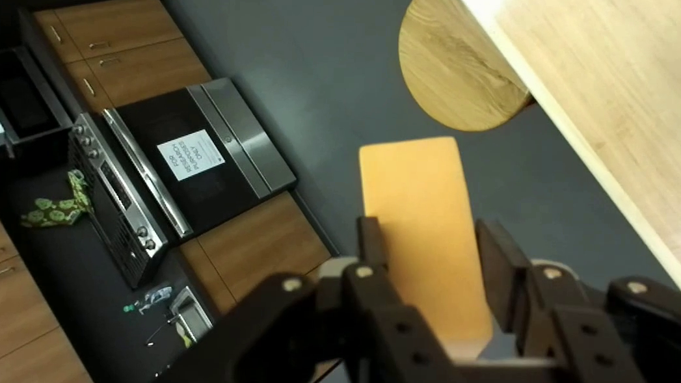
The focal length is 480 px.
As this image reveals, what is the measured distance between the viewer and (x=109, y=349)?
2.43 meters

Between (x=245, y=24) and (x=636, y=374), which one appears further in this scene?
(x=245, y=24)

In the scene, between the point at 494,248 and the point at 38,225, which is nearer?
the point at 494,248

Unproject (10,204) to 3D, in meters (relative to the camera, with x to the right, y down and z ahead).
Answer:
(-1.730, 0.069, 2.520)

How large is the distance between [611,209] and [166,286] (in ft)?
6.67

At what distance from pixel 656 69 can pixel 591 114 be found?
0.254 feet

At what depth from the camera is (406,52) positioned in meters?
1.08

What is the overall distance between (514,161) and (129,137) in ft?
5.73

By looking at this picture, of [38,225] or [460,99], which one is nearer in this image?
[460,99]

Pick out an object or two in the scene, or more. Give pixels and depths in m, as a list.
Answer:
- block (425, 237): 0.165 m

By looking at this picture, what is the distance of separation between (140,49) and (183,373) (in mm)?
2964

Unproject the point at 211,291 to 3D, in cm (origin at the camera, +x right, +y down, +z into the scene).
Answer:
(-60.2, 47.0, 223.4)

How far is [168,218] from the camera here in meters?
2.22

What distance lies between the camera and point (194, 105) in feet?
8.53

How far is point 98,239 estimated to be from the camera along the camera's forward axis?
2.65 m

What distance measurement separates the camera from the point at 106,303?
2.52m

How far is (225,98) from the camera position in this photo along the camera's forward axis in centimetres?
271.6

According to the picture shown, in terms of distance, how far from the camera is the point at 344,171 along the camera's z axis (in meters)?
2.42
